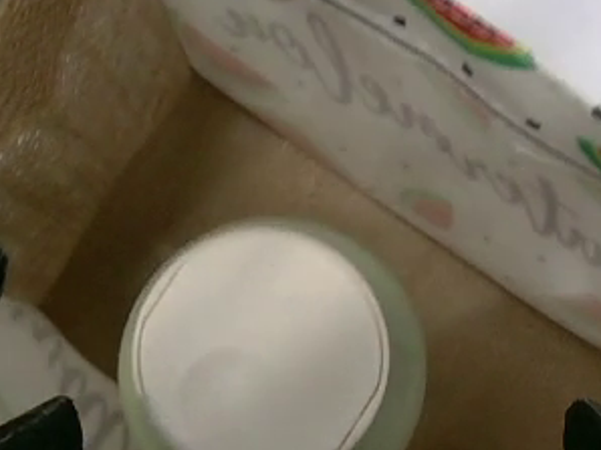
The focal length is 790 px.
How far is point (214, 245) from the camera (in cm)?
14.7
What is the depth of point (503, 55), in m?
0.16
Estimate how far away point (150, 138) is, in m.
0.30
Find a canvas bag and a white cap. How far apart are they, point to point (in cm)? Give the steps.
Canvas bag: at (71, 130), depth ~ 19.3 cm
White cap: at (261, 346), depth ~ 14.3 cm
Offset across the image ~ 7.2 cm
Depth offset = 19.3 - 14.3 = 5.0 cm
Total distance = sqrt(offset across the image**2 + depth offset**2) = sqrt(7.2**2 + 5.0**2) = 8.8 cm
